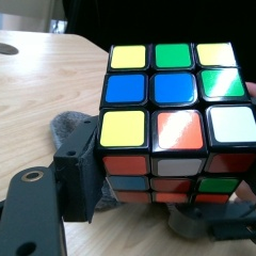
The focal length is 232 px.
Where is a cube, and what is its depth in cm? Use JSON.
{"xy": [178, 101], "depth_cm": 8.8}
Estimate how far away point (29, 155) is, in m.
0.24
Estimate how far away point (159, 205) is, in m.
0.25
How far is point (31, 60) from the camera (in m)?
0.41
